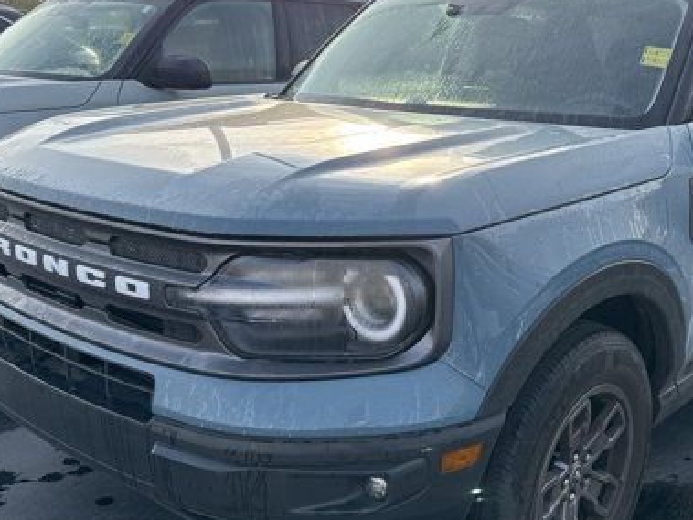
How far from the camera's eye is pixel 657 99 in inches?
117

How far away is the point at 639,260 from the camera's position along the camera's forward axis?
2.59 meters

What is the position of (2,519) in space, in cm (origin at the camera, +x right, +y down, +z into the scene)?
(-122, 93, 334)

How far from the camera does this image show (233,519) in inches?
82.8

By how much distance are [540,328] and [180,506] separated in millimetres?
976

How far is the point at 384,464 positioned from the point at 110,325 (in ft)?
2.75

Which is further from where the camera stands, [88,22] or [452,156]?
[88,22]

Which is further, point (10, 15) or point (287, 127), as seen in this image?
point (10, 15)

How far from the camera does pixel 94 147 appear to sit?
271 centimetres

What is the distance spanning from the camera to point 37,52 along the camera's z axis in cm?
583

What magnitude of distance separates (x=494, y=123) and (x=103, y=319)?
138cm

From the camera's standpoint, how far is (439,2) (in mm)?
3857

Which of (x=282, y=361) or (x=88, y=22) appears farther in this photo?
(x=88, y=22)

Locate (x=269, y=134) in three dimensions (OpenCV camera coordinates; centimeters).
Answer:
(-23, -37, 278)

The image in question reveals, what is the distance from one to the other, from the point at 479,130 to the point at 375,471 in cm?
124

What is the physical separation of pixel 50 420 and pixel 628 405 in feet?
5.44

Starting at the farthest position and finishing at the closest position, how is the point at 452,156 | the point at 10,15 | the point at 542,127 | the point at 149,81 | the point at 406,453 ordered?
1. the point at 10,15
2. the point at 149,81
3. the point at 542,127
4. the point at 452,156
5. the point at 406,453

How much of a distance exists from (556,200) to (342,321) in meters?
0.69

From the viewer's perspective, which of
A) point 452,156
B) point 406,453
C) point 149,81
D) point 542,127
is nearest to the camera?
point 406,453

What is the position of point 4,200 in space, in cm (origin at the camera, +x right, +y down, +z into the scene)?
(-100, -17, 280)

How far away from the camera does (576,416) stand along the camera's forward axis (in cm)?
255

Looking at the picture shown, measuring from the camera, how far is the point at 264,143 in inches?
103

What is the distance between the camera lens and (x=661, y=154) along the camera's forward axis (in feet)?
9.03
